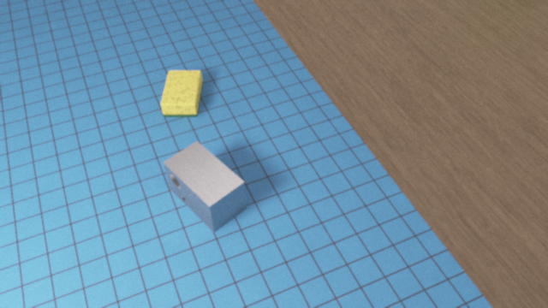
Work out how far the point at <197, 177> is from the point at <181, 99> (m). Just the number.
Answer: 0.212
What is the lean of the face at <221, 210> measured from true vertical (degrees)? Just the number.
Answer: 0
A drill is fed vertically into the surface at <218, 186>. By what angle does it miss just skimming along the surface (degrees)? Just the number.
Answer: 90
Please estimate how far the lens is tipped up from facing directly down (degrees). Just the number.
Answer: 42
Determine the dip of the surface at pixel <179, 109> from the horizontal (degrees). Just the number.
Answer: 89
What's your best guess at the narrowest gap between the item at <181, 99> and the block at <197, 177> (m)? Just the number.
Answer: 0.121
